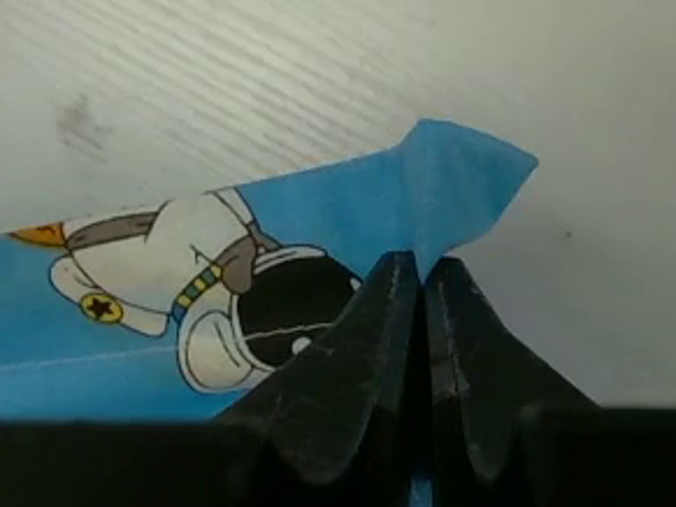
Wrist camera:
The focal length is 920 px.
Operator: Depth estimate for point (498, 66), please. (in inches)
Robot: 10.8 inches.
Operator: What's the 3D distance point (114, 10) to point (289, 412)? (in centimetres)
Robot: 22.5 centimetres.
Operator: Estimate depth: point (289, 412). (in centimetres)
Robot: 8.4 centimetres.
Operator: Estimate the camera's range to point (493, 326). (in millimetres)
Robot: 107 millimetres.
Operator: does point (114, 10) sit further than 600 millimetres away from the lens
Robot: No.
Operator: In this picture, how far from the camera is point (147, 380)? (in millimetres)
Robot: 235 millimetres.
